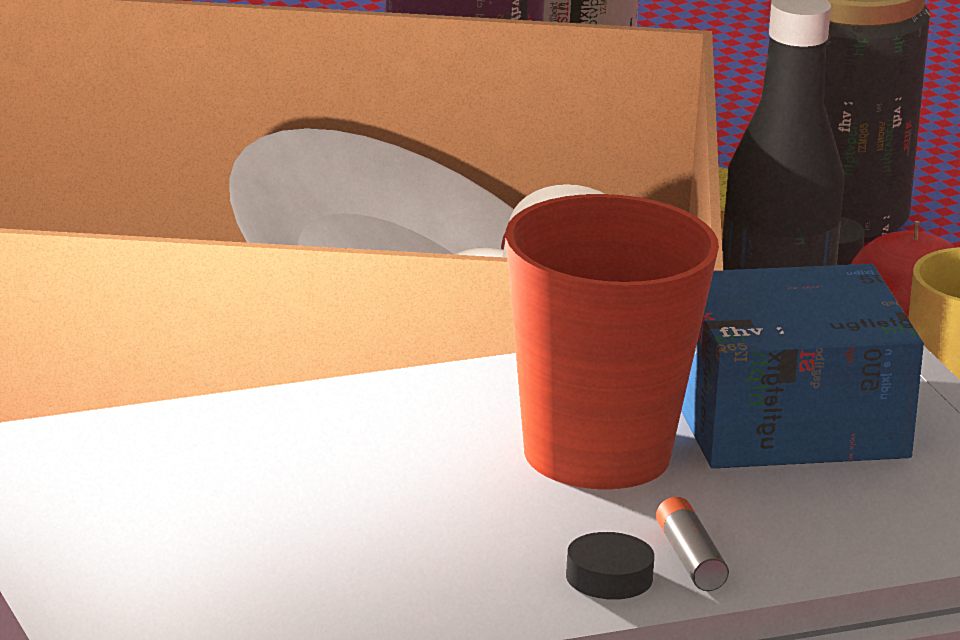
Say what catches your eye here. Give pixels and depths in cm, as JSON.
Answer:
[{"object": "cup", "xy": [605, 332], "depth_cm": 174.7}, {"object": "battery", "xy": [692, 544], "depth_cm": 172.4}]

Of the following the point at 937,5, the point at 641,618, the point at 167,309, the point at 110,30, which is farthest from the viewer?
the point at 937,5

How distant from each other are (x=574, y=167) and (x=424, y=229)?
11.8cm

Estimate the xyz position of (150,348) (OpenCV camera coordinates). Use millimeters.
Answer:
(-157, 14, 2166)

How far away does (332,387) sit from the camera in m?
1.855

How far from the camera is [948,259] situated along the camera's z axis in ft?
7.614

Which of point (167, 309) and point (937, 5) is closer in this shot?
point (167, 309)

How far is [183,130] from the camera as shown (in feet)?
8.001

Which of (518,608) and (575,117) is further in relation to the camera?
(575,117)

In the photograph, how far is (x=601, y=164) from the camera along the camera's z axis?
2.440m

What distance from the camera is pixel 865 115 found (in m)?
2.540

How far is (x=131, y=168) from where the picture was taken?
8.036 feet

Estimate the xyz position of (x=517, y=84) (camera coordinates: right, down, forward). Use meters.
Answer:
(0.020, -0.126, 2.421)

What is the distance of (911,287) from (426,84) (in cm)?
28.0

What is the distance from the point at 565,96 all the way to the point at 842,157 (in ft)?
0.672

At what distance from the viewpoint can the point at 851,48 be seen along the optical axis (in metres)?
2.522

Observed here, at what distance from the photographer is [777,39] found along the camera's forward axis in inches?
89.99

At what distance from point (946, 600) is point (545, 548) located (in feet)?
0.509
